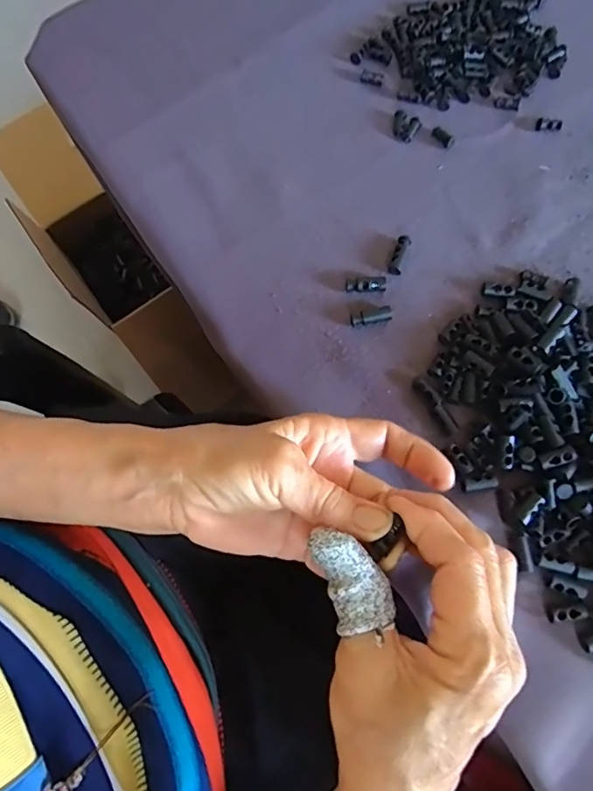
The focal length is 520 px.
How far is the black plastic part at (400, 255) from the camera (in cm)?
32.3
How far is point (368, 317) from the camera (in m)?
0.309
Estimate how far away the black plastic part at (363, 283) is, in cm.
31.9
